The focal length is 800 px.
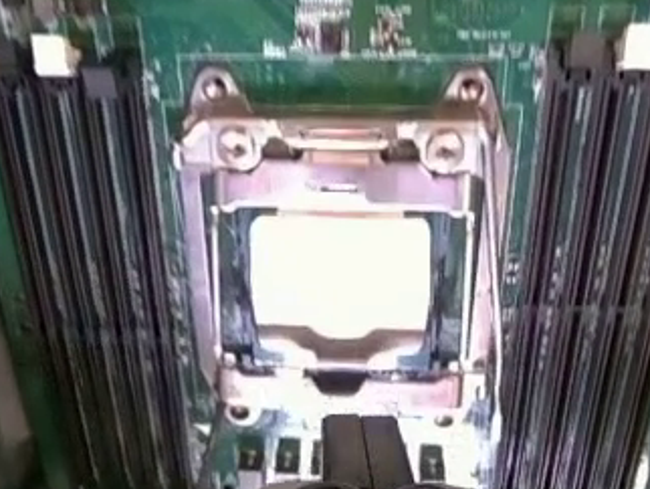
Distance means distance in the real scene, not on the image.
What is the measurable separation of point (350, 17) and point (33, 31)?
70 millimetres

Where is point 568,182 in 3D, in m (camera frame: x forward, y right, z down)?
(0.181, 0.055, -0.014)

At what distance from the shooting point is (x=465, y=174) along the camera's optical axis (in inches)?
6.99

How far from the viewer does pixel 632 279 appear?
19.2 cm

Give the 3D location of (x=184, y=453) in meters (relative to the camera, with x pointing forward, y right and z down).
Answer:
(0.234, -0.041, 0.061)

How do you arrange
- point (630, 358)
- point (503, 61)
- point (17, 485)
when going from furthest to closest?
point (17, 485)
point (630, 358)
point (503, 61)

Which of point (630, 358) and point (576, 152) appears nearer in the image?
point (576, 152)

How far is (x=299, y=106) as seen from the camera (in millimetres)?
178

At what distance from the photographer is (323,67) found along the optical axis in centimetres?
17.3

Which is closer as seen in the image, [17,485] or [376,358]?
[376,358]

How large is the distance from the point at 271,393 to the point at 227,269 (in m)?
0.040

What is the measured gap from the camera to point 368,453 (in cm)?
13.3

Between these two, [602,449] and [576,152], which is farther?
[602,449]

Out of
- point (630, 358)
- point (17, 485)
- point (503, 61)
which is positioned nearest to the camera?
point (503, 61)

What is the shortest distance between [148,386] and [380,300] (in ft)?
0.240

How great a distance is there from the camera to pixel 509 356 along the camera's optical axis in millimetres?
206

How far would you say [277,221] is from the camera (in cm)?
18.4

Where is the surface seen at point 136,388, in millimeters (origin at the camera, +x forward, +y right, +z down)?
(220, -52, 40)

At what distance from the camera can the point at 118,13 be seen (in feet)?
0.556

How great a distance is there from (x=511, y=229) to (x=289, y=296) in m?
0.055

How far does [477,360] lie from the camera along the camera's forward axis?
208 mm

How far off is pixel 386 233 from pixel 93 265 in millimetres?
75

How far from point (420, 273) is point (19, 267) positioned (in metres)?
0.102
